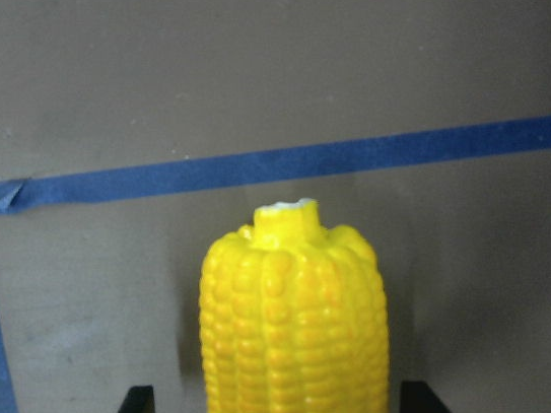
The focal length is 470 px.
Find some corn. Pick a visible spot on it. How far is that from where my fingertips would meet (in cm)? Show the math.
Where the fingertips would meet: pixel (275, 400), depth: about 16.0 cm
Corn: pixel (293, 316), depth: about 11.4 cm
Forward = object depth - fingertip depth = 11.4 - 16.0 = -4.6 cm
Right of the fingertips: about 0.1 cm
Down from the fingertips: about -3.7 cm
Straight-line distance = sqrt(forward^2 + right^2 + down^2) = sqrt((-4.6)^2 + 0.1^2 + (-3.7)^2) = 5.9 cm
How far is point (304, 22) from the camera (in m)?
0.140
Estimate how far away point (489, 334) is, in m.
0.157
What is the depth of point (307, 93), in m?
0.144
